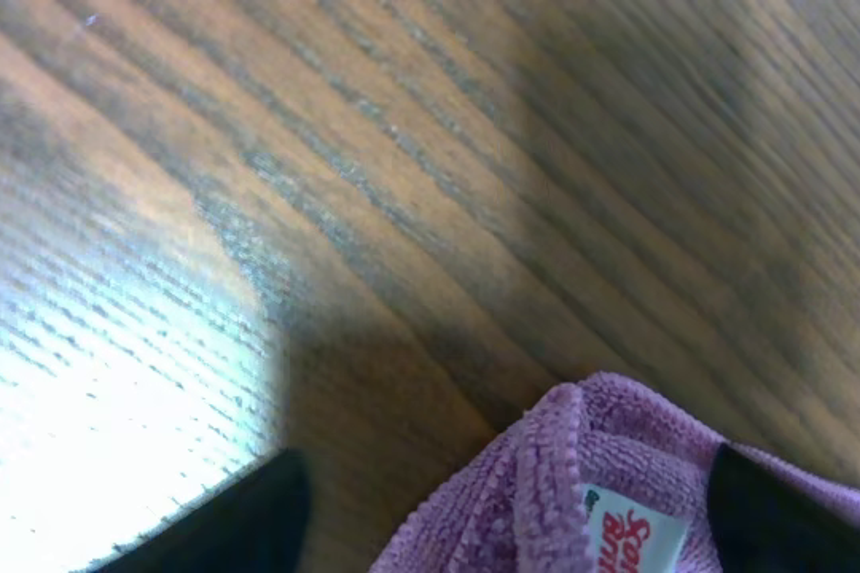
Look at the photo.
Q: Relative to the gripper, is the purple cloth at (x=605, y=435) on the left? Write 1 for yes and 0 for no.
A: 0
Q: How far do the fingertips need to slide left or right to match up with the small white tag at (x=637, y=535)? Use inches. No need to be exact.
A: right: 1
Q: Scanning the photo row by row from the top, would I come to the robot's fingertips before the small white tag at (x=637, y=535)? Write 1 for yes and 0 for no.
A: 1
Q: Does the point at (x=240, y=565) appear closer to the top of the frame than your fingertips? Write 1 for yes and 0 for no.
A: 0
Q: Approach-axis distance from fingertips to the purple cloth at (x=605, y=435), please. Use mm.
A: 15
